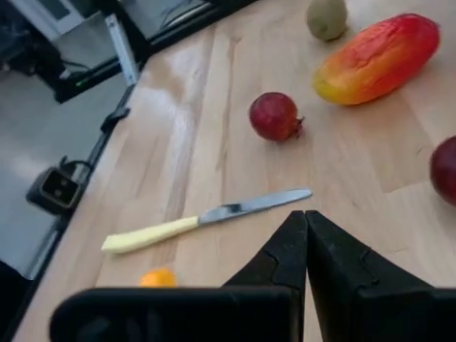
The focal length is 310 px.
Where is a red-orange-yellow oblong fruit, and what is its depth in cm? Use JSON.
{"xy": [383, 56], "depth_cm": 27.3}
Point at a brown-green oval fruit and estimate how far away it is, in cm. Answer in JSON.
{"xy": [327, 13], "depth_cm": 38.4}
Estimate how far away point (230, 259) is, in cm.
25.8
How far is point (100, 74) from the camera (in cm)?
76.4
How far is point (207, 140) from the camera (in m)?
0.389
